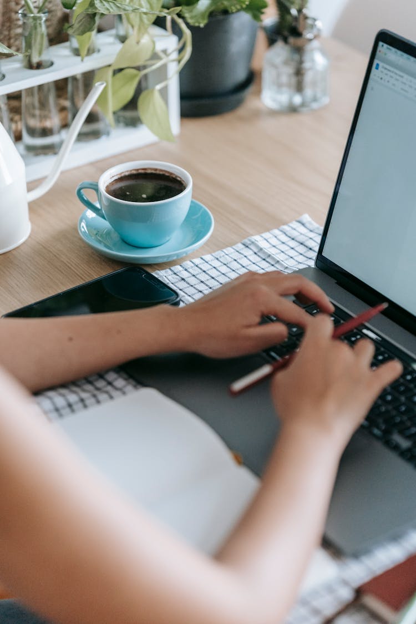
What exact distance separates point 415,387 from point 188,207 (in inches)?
15.3

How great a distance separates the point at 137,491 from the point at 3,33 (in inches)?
31.3

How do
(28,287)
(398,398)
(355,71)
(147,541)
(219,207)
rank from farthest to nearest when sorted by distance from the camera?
(355,71) → (219,207) → (28,287) → (398,398) → (147,541)

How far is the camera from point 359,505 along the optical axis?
563 mm

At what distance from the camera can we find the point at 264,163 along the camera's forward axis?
3.78 ft

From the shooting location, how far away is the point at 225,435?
628 millimetres

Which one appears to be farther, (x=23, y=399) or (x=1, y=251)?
(x=1, y=251)

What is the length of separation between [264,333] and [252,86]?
2.83 ft

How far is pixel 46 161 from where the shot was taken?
3.59 ft

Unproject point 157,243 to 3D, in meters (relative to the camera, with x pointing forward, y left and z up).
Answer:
(0.91, 0.07, 0.09)

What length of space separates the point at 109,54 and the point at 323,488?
0.81 m

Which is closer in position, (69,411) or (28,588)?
(28,588)

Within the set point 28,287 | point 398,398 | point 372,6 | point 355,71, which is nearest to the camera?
point 398,398

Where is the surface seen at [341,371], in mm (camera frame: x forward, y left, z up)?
(583, -111, -50)

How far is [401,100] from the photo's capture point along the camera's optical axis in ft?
2.33

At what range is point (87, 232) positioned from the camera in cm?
94

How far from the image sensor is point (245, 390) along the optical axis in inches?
25.5

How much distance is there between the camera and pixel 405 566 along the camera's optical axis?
59 cm

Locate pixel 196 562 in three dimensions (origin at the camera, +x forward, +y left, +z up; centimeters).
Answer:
(43, 1, -15)

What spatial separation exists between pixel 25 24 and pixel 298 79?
516mm

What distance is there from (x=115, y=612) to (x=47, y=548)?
6 cm

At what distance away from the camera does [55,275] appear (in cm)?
89

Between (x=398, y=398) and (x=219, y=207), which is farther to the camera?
(x=219, y=207)
